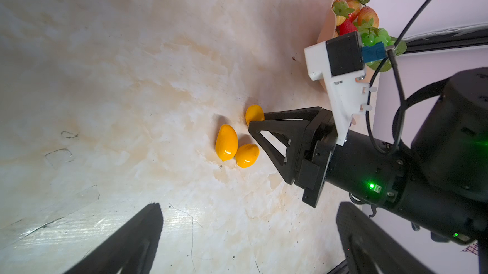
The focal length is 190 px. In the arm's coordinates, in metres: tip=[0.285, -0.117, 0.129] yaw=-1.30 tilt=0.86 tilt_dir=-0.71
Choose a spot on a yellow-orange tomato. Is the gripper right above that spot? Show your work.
Yellow-orange tomato: pixel (248, 153)
Going straight down, the gripper lands at: (163, 162)
Gap right in the image ≈ 0.093 m
Gap up in the image ≈ -0.006 m, ignoring height (the point only appears above the landing spot because of the viewpoint)
Image right, in the arm's axes = (cos(yaw), sin(yaw)) = (cos(-1.30), sin(-1.30)) = (0.267, -0.964)
Image up, in the arm's axes = (-sin(yaw), cos(yaw)) = (0.964, 0.267)
Move = gap right × image right + gap up × image up = 0.093 × (0.267, -0.964) + (-0.006) × (0.964, 0.267) = (0.019, -0.091) m
New position = tip + move = (0.285, -0.117) + (0.019, -0.091) = (0.304, -0.208) m
Distance to move = √(0.019² + (-0.091)²) = 0.093 m
Lined up (within 0.02 m)? 0.093 ≥ 0.02, so no
